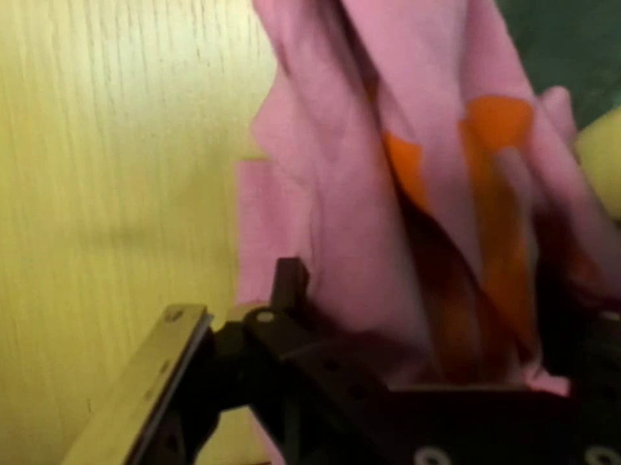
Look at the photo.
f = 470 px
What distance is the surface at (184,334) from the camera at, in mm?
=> 112 mm
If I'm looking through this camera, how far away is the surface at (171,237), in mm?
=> 207 mm
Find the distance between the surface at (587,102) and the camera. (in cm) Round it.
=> 16 cm
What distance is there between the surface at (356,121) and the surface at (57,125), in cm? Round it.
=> 13 cm
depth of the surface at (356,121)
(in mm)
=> 137 mm
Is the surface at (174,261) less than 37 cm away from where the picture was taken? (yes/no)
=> yes
